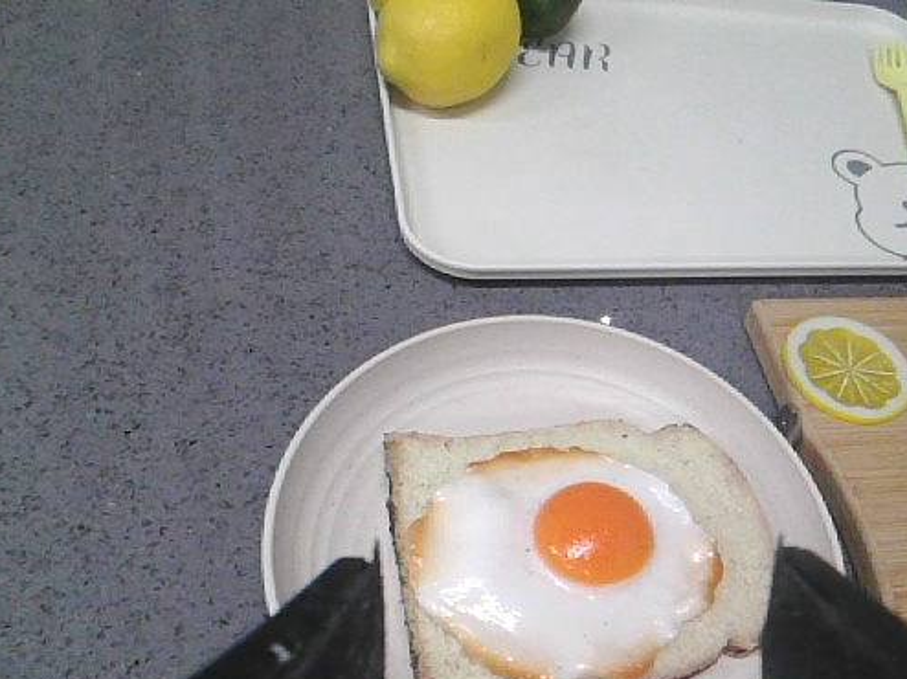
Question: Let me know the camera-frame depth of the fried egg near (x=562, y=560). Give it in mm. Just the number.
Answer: 300

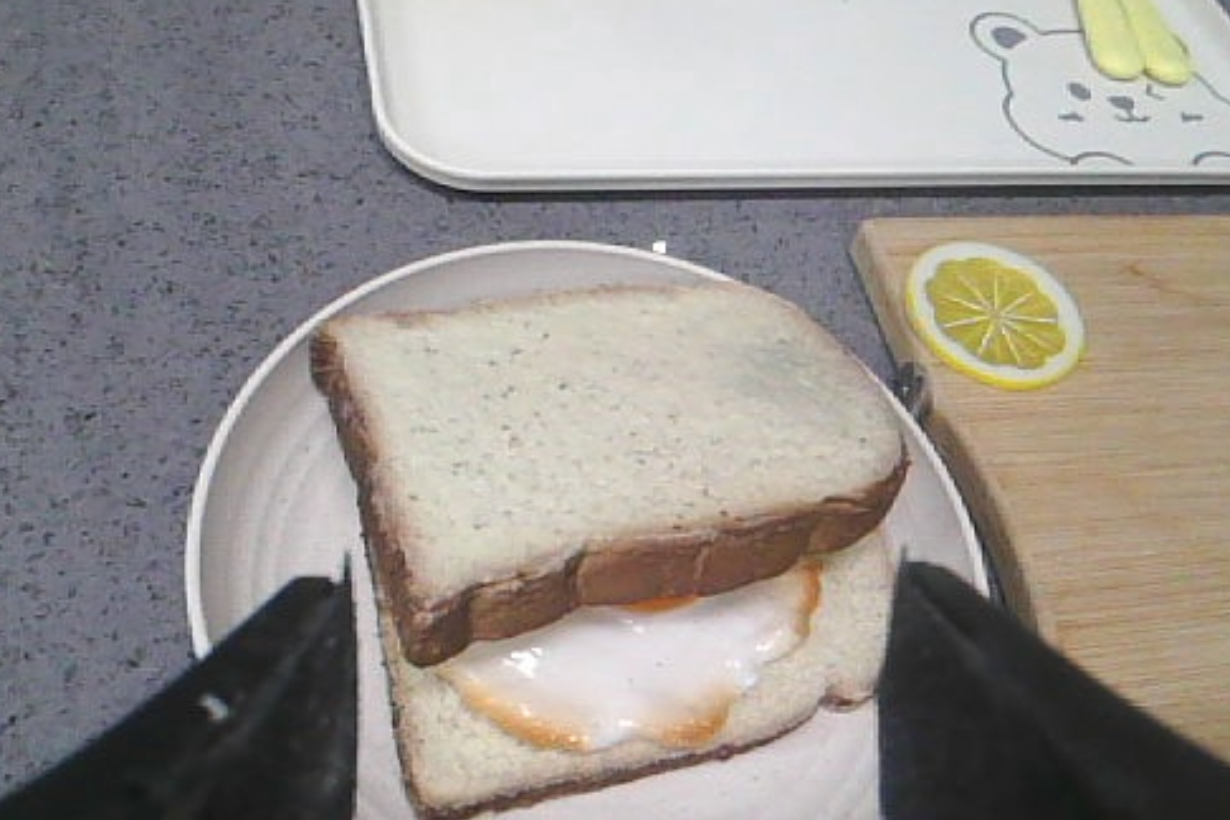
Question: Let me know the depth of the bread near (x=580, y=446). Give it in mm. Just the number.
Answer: 299

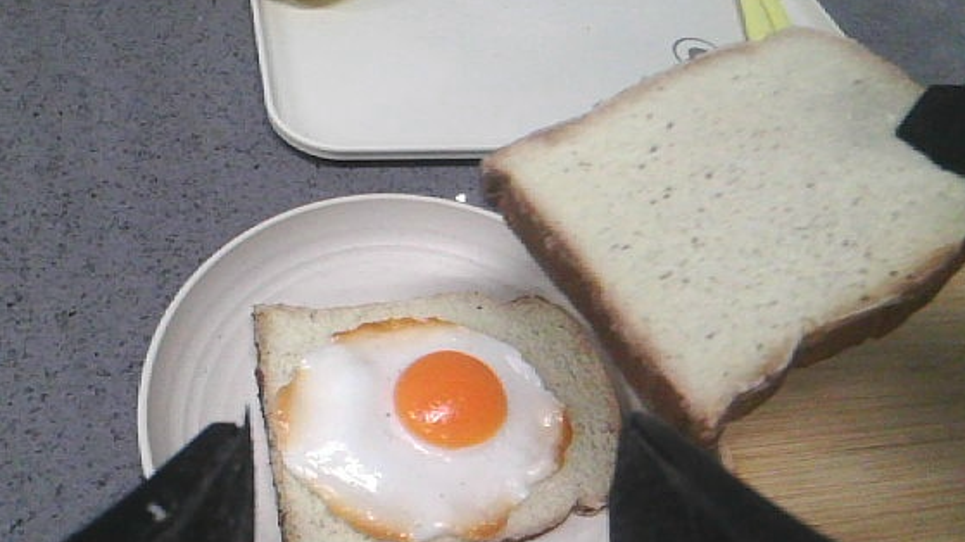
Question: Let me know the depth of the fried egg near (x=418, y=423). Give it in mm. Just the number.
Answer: 299

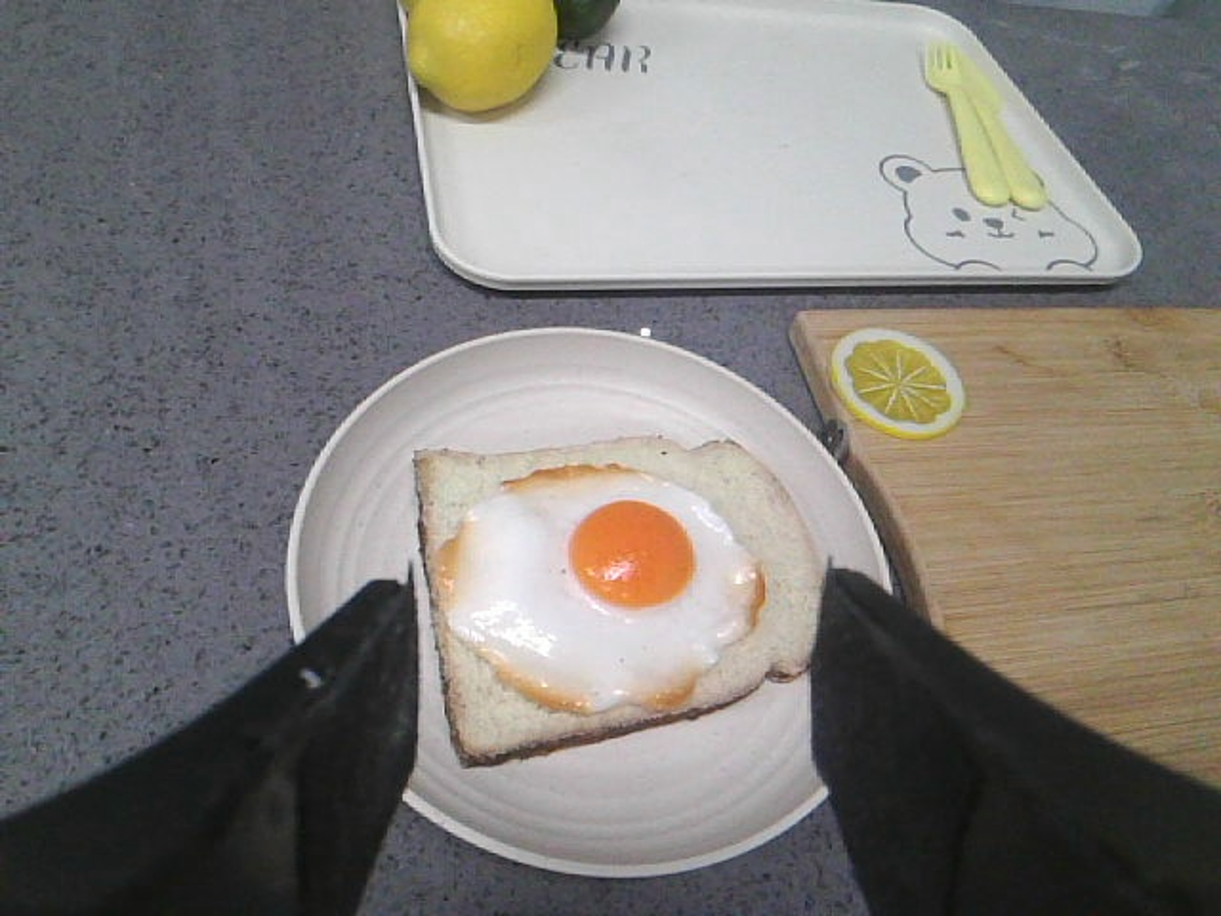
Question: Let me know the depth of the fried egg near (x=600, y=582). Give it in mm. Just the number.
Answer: 300

